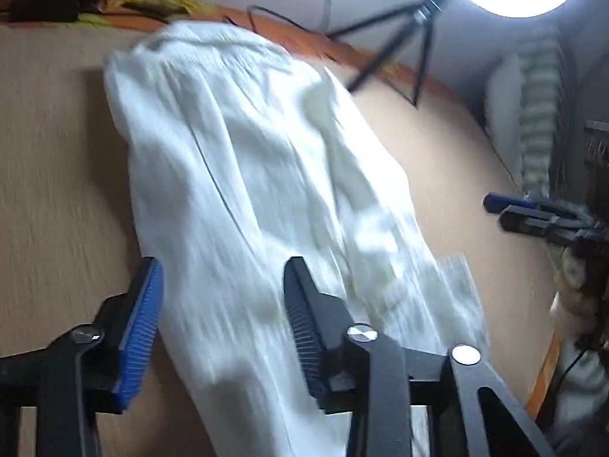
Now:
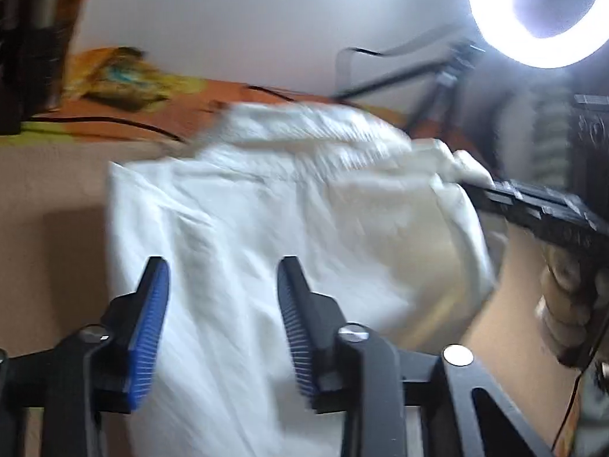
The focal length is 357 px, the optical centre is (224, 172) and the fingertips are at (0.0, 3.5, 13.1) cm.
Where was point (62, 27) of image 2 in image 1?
out of view
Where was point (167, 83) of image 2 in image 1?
[188, 2]
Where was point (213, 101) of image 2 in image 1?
[223, 18]
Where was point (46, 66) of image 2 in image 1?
out of view
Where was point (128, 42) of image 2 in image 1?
out of view
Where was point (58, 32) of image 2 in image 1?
out of view
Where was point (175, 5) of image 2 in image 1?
out of view
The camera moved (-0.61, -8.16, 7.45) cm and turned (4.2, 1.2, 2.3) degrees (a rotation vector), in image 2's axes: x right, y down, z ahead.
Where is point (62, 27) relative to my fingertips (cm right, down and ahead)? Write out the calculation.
Same point in image 1: out of view, so can't triangulate
Depth by eye ≈ 19.0 cm
Right of the camera ≈ -9.9 cm
Down from the camera ≈ -8.9 cm
Offset = (right, down, depth) − fingertips = (-9.9, -8.9, 19.0) − (0.0, 3.5, 13.1) = (-9.9, -12.4, 5.9) cm
If I closed now, would that point be between the fingertips? no
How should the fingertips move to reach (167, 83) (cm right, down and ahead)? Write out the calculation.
Same point in image 1: (188, 2)
Lens distortion: too large to triangulate
Depth by eye ≈ 30.0 cm
Right of the camera ≈ -4.9 cm
Down from the camera ≈ -7.7 cm
Offset = (right, down, depth) − fingertips = (-4.9, -7.7, 30.0) − (0.0, 3.5, 13.1) = (-4.9, -11.2, 16.9) cm
If I closed now, would that point be between the fingertips? no
